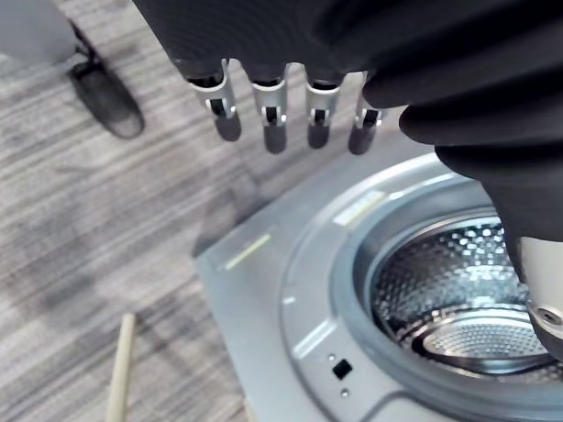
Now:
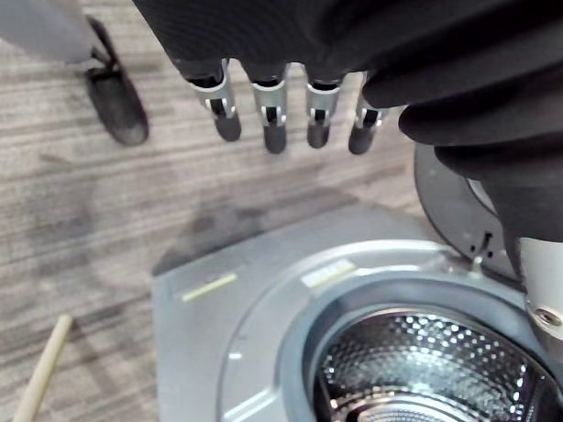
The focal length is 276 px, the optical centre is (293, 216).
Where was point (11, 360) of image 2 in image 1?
[93, 363]
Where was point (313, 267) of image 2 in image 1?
[343, 206]
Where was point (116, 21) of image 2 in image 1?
[83, 13]
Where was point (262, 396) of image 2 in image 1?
[324, 326]
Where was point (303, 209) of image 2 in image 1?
[318, 160]
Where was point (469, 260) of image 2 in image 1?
hidden
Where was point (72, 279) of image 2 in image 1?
[123, 278]
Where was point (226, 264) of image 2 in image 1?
[257, 229]
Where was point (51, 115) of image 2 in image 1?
[52, 127]
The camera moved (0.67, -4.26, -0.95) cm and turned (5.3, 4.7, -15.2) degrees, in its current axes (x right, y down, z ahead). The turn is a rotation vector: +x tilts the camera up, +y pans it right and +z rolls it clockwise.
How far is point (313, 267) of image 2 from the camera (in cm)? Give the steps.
Match in image 1: (343, 206)
Lens distortion: small
Without the rotation = (343, 206) rotated by (-5.3, -4.7, 15.2) degrees = (318, 242)
Shift in y = 242 - 267 = -25 px
Pixels from centre = 242 - 216 = 26 px
Depth = (focal length × move down - pixels from centre × move ahead) / shift = (276 × (-4.26) - 26 × (-0.95)) / (-25) = (-1175.76 - (-24.7)) / (-25) = -1151.06 / (-25) = 46.0 cm
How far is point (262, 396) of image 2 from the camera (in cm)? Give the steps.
Match in image 1: (324, 326)
Lens distortion: small
Without the rotation = (324, 326) rotated by (-5.3, -4.7, 15.2) degrees = (268, 358)
Shift in y = 358 - 396 = -38 px
Pixels from centre = 358 - 216 = 142 px
Depth = (focal length × move down - pixels from centre × move ahead) / shift = (276 × (-4.26) - 142 × (-0.95)) / (-38) = (-1175.76 - (-134.9)) / (-38) = -1040.86 / (-38) = 27.4 cm
